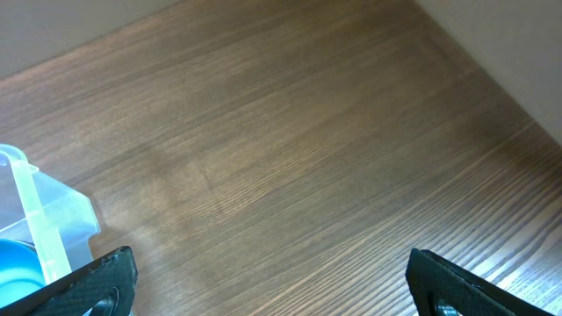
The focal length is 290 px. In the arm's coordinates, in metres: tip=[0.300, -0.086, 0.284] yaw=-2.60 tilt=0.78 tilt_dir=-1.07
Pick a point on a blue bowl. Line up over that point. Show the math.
Blue bowl: at (22, 280)
Where the gripper would land: (270, 261)
Offset right in the picture ≈ -0.282 m
Offset up in the picture ≈ -0.023 m
Picture right, in the arm's axes = (cos(yaw), sin(yaw)) = (cos(-2.60), sin(-2.60)) = (-0.857, -0.516)
Picture up, in the arm's axes = (-sin(yaw), cos(yaw)) = (0.516, -0.857)
Move = offset right · picture right + offset up · picture up = -0.282 · (-0.857, -0.516) + (-0.023) · (0.516, -0.857) = (0.230, 0.165) m
Goal = tip + move = (0.300, -0.086) + (0.230, 0.165) = (0.530, 0.079) m
Length of the move = √(0.230² + 0.165²) = 0.283 m
Already lined up (within 0.02 m)? 0.283 ≥ 0.02, so no
